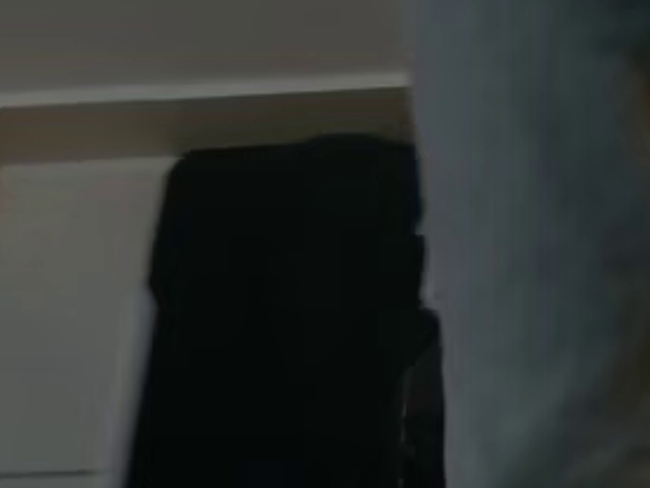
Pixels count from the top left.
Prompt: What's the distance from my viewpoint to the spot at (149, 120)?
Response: Around 0.945 meters.

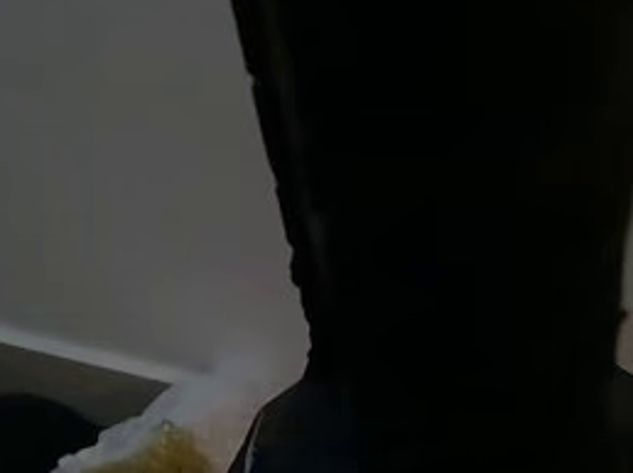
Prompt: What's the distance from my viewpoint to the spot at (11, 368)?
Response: Around 0.932 meters.

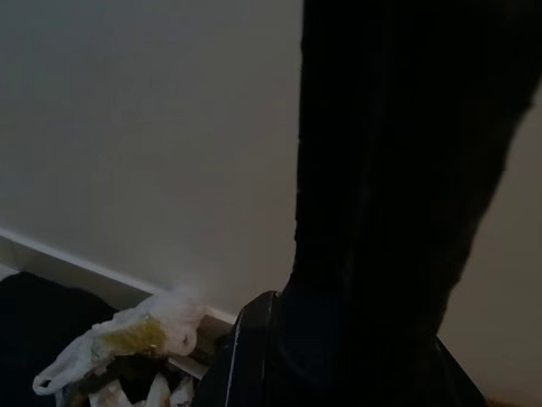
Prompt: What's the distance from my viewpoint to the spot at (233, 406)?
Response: Around 0.063 meters.

